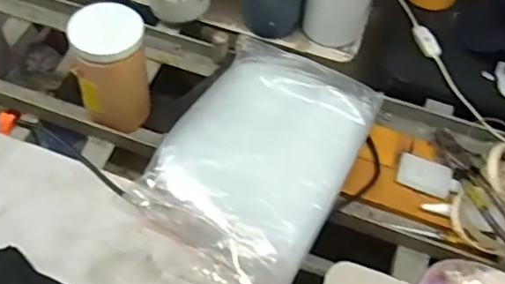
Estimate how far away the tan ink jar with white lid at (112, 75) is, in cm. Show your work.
Edges: (105, 2), (113, 129)
Actual span ≈ 17.6 cm
Span in pixels = √((113 − 105)² + (129 − 2)²) = 127 px
Focal length ≈ 560 px
Distance = focal length × actual span ÷ span in pixels = 560 × 17.6 ÷ 127 = 77.6 cm
